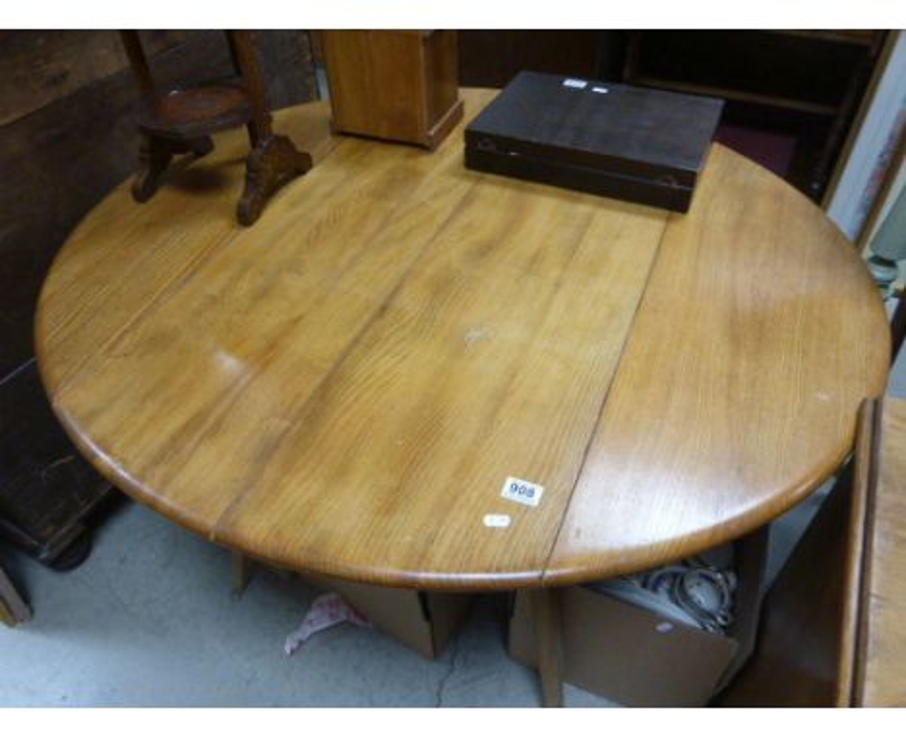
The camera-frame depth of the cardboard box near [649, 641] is 1.32 metres.
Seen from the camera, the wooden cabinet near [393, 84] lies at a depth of 1.41 metres.
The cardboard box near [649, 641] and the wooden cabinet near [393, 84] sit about 0.92 metres from each other.
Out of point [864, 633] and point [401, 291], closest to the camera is point [864, 633].
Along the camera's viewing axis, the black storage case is 1.33 metres out.
